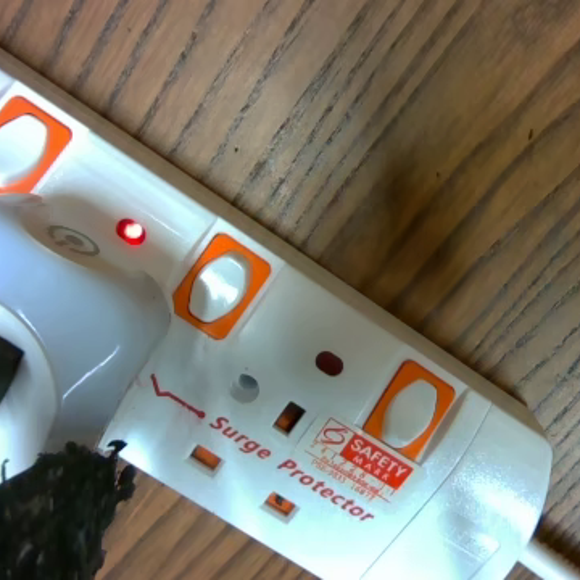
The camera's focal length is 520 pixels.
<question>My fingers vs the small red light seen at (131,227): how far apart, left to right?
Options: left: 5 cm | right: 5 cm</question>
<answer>left: 5 cm</answer>
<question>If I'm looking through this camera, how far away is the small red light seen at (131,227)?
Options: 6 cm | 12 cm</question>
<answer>12 cm</answer>
